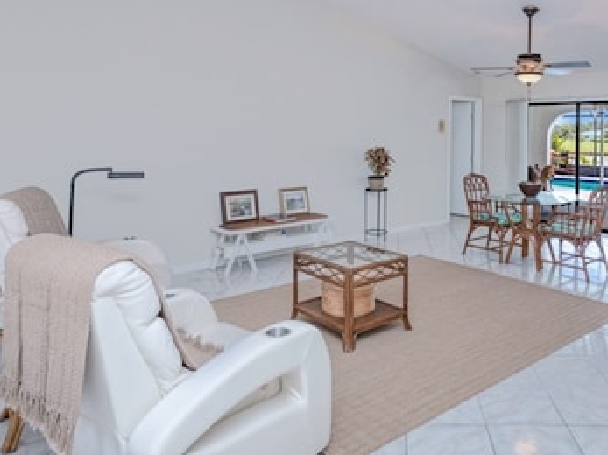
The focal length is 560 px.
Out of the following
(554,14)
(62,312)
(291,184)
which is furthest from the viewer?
(291,184)

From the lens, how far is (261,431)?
6.74ft

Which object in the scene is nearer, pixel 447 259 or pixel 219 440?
pixel 219 440

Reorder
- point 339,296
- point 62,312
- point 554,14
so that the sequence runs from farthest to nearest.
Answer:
1. point 554,14
2. point 339,296
3. point 62,312

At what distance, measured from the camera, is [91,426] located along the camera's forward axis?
2034 mm

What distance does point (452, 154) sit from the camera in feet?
28.8

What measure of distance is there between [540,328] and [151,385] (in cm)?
299

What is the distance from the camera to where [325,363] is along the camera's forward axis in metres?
2.28

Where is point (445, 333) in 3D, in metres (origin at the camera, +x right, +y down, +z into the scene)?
(1.00, 0.74, 3.85)

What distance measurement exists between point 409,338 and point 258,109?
10.6ft

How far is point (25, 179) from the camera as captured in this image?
15.5 ft

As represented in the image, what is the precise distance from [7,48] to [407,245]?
14.9ft

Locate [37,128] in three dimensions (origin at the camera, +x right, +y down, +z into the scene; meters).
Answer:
(-2.13, -0.81, 4.77)

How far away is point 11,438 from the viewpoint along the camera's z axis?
2.64 metres

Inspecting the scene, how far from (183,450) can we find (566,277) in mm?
4518

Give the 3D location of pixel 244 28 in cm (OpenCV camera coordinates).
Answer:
(-59, -204, 580)

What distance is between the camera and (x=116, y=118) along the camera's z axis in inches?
203

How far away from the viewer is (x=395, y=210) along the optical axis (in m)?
7.59

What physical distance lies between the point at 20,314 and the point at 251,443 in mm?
924

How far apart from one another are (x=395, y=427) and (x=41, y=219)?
206 cm

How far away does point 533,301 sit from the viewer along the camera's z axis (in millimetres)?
4480

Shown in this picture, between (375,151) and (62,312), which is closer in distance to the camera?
(62,312)

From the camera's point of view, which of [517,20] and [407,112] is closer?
[517,20]
